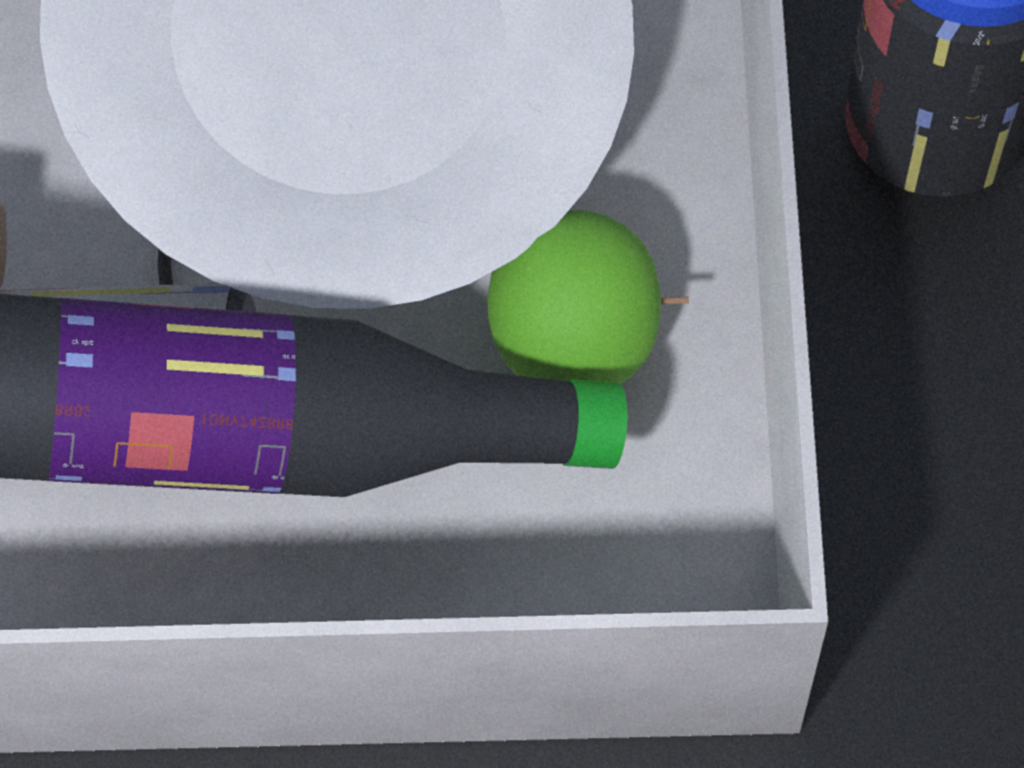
> From this vantage point, how far off is the bottle at <267, 402>? Report lengths in millimeters.
737mm
> From this vantage point, how far off is the surface at <155, 144>? Report lengths in millimeters.
808mm
> From this vantage point, how far off is the surface at <217, 201>? Report lengths in millimeters.
806mm
> From this vantage point, how far off is the surface at <187, 683>? Report lengths in millimeters.
739mm
> From this vantage point, how far off is the surface at <134, 502>? Report lengths in millimeters.
844mm
> From this vantage point, how far off is the surface at <293, 118>? Report lengths in millimeters.
823mm
